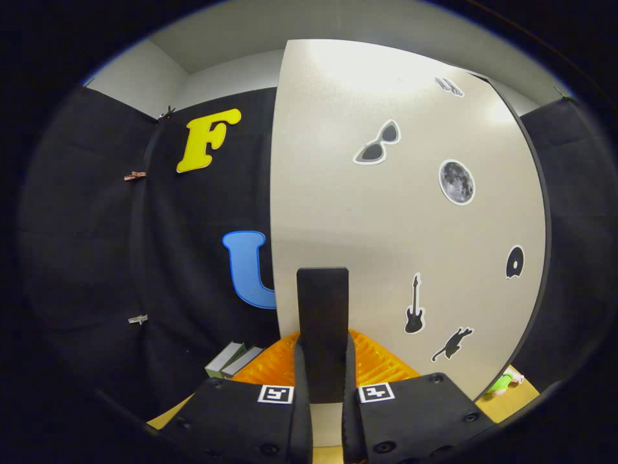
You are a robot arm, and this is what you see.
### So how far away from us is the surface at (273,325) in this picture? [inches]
26.2 inches

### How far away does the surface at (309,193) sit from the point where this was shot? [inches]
6.7 inches

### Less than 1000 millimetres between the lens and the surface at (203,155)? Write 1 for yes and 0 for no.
1

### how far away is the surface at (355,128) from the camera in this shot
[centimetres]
16.8 centimetres

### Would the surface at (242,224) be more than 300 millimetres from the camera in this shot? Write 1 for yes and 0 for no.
1

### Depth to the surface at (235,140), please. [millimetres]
698 millimetres

